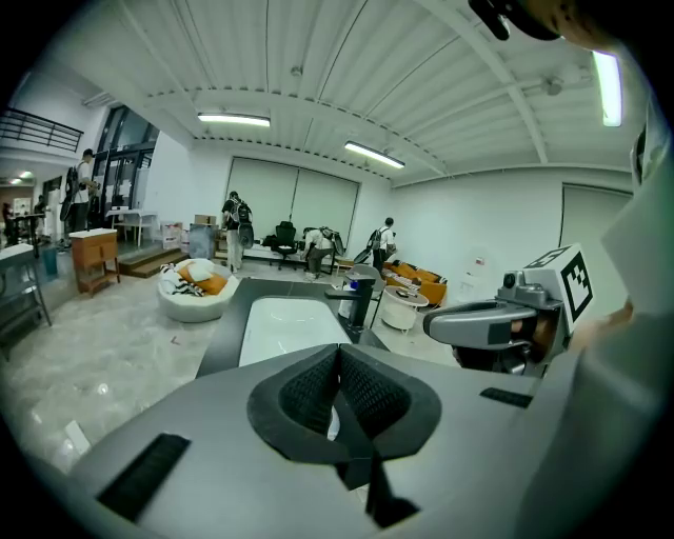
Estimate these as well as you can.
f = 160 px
I need to know: is the basin at (283,326) over 1 ft from the camera?
A. Yes
B. No
A.

Quick sanity check: the spot at pixel (443,187) more than 20 ft out from the camera?
A. Yes
B. No
B.

What's the depth of the spot at pixel (252,357) in this frame?
A. 1.3 ft
B. 1.9 ft
C. 0.9 ft
A.

Which of the spot at pixel (440,176) and the spot at pixel (335,323) is at the greater distance from the camera?
A. the spot at pixel (335,323)
B. the spot at pixel (440,176)
B.

Where along the depth axis is the spot at pixel (246,182), counting from the camera?
A. 12.2 ft
B. 6.3 ft
A.

Find the depth of the spot at pixel (358,165).
A. 13.8 ft
B. 7.9 ft
C. 4.5 ft
A.

